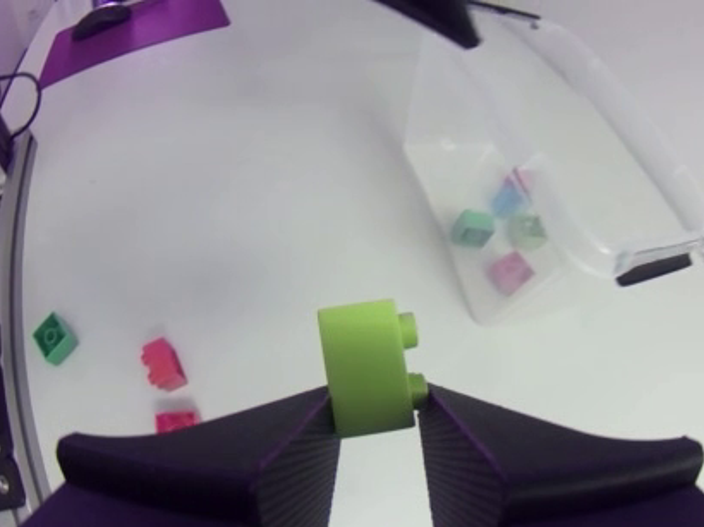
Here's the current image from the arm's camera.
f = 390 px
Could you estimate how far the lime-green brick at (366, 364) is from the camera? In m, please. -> 0.093 m
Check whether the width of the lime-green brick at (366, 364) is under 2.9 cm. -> yes
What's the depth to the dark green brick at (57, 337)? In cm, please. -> 23.9 cm
